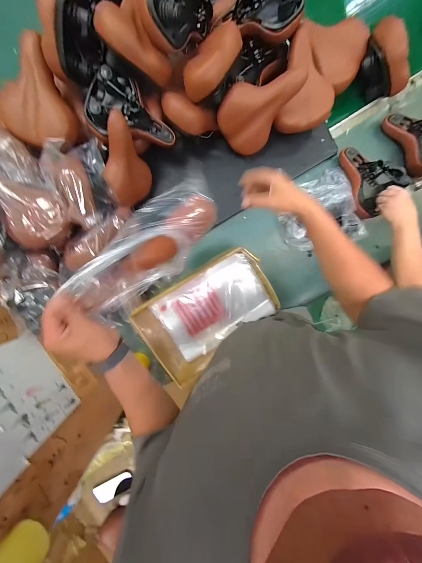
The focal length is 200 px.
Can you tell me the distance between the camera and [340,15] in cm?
90.6

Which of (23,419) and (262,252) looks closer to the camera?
(23,419)

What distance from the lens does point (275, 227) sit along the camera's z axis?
2.497ft

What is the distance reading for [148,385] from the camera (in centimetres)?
42.6

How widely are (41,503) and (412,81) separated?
165.0cm

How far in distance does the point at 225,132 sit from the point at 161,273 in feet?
1.76

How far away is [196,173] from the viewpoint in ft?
2.46

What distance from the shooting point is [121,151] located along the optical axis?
56.5 cm

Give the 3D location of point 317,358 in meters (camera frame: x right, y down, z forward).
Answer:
(0.132, 0.096, 0.249)

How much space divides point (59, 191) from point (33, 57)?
32.1cm

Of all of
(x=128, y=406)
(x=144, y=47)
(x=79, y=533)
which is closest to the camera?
(x=128, y=406)

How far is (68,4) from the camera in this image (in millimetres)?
469

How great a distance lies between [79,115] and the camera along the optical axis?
628 millimetres

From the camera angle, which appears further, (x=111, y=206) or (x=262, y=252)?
(x=262, y=252)

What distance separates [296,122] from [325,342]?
699 millimetres

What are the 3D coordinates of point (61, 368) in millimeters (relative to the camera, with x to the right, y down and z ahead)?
(-519, 302, 697)

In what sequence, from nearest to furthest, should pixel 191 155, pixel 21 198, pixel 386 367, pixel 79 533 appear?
1. pixel 386 367
2. pixel 21 198
3. pixel 191 155
4. pixel 79 533

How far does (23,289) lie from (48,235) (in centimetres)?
17.2

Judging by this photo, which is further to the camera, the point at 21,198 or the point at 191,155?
the point at 191,155

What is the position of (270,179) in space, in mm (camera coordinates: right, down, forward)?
(129, -222, 438)

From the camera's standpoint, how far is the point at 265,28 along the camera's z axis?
0.55 m

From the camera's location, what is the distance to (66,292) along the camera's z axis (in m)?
0.31

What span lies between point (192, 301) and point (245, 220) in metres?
0.37
